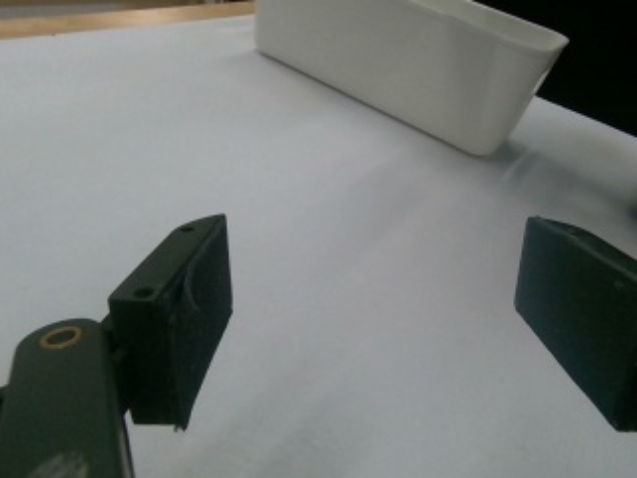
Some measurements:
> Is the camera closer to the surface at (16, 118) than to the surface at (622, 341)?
nope
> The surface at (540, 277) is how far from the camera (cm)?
Looks like 9.7 centimetres.
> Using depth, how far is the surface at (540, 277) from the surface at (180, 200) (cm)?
It's about 19.6 centimetres.
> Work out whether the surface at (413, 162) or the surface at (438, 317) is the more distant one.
the surface at (413, 162)
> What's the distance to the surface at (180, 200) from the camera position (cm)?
Estimated at 24.2 centimetres.
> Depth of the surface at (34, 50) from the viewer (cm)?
I'd estimate 34.4 centimetres.
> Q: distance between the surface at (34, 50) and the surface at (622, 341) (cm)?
Straight line: 42.2 centimetres.
